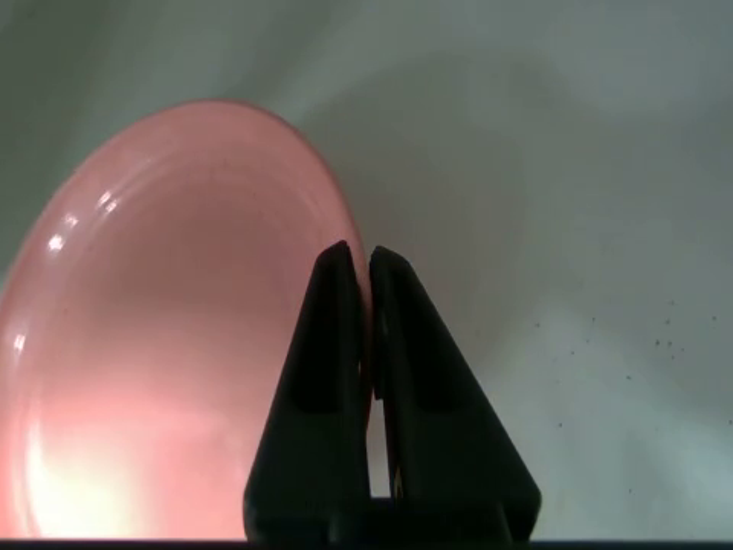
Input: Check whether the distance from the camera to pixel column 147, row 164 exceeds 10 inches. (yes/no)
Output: No.
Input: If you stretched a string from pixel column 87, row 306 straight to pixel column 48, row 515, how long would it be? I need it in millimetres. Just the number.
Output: 71
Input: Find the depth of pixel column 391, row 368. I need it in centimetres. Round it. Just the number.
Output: 9
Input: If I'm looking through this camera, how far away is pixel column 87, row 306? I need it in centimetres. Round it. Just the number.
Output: 17
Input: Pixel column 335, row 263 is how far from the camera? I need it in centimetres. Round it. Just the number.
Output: 11
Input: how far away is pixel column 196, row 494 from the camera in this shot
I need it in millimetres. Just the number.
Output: 142
